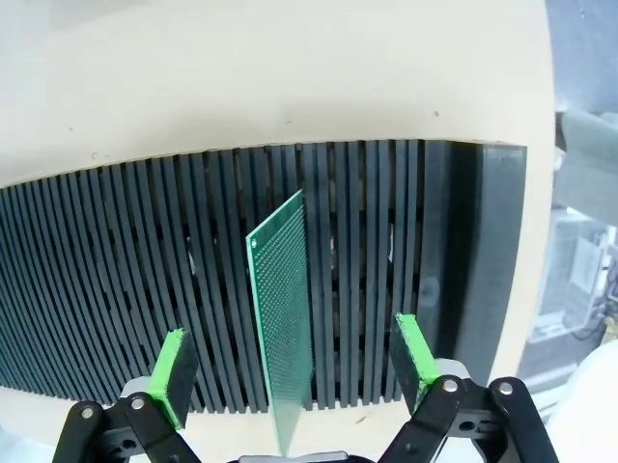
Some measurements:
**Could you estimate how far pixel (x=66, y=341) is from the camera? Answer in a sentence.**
The distance between the lens and pixel (x=66, y=341) is 0.201 meters.

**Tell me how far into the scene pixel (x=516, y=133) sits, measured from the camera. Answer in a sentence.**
From where the picture was taken, pixel (x=516, y=133) is about 0.194 meters away.

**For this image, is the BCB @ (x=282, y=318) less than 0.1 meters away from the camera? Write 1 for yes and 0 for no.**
0

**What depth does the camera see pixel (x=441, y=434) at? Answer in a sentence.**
Measured from the camera, pixel (x=441, y=434) is 0.075 meters away.

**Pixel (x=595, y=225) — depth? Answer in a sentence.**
The photo places pixel (x=595, y=225) at a depth of 1.140 meters.

